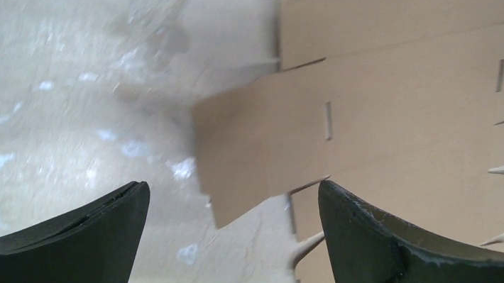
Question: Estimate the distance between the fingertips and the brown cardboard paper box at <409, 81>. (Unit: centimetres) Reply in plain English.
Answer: 18.4 centimetres, roughly.

